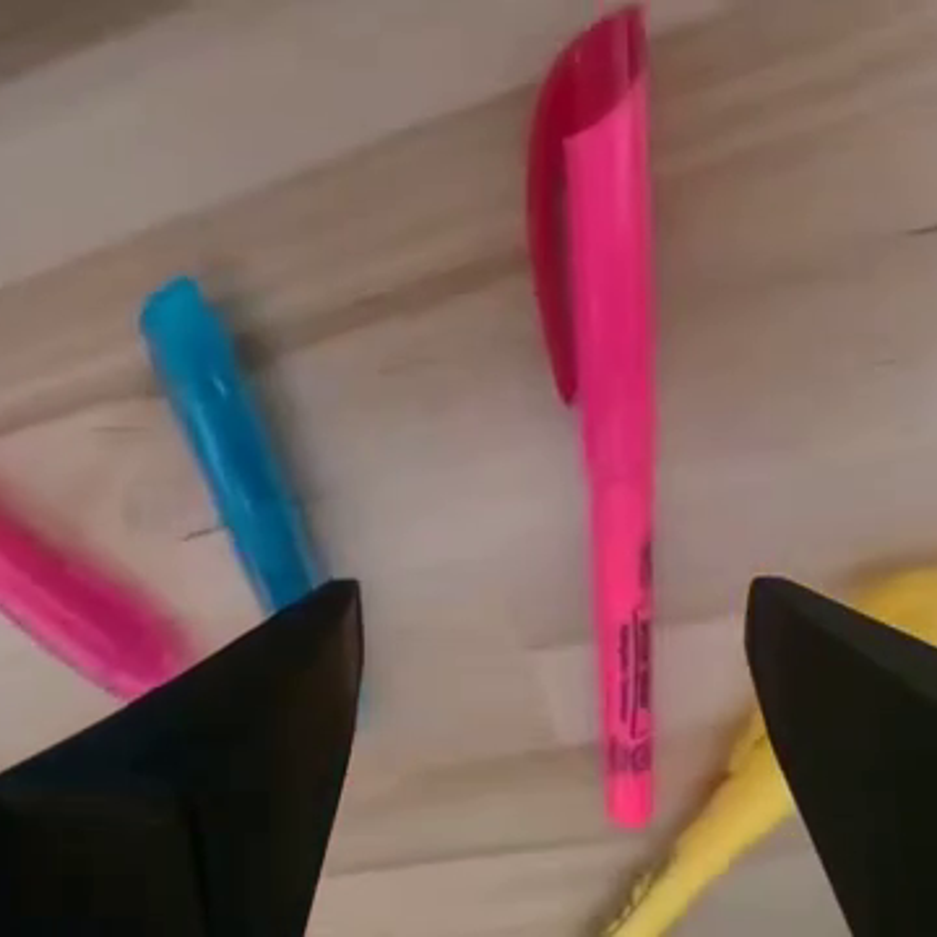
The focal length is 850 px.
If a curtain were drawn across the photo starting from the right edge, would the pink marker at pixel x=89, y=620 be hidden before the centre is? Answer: No.
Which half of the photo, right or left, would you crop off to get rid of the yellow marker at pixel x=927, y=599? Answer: Right.
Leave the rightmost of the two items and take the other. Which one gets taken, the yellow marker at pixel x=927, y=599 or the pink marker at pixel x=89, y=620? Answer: The pink marker.
